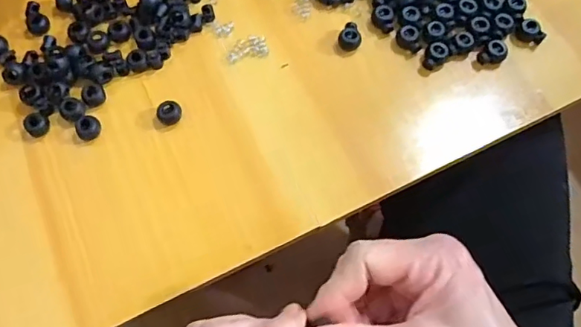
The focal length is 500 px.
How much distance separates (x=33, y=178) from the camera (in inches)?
13.69

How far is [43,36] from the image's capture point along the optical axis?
0.382m

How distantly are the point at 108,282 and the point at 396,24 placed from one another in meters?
0.283

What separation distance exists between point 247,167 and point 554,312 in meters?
0.261

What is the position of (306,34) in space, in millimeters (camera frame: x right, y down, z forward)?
(12, -104, 393)

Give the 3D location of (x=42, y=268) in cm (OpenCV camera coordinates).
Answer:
(-16.3, 6.8, 32.5)

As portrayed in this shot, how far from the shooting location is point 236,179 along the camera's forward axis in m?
0.348

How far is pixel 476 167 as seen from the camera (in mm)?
399

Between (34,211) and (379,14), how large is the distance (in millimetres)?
294

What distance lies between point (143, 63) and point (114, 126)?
0.053 metres

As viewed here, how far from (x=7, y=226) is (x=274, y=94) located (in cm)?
20.8

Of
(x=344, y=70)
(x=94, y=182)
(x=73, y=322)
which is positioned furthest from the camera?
(x=344, y=70)

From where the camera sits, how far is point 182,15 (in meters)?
0.383

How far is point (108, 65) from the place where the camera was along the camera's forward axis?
36.8 cm

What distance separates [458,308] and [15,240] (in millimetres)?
279

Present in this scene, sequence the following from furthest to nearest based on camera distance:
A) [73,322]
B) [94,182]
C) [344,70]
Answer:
1. [344,70]
2. [94,182]
3. [73,322]

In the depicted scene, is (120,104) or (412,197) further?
(412,197)

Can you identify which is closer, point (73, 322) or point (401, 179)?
point (73, 322)

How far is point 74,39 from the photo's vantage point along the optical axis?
1.250 ft

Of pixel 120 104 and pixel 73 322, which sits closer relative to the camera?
pixel 73 322

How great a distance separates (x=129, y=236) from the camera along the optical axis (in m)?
0.334

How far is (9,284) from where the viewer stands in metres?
0.323

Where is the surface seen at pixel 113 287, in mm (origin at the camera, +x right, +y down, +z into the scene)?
(-114, 79, 321)
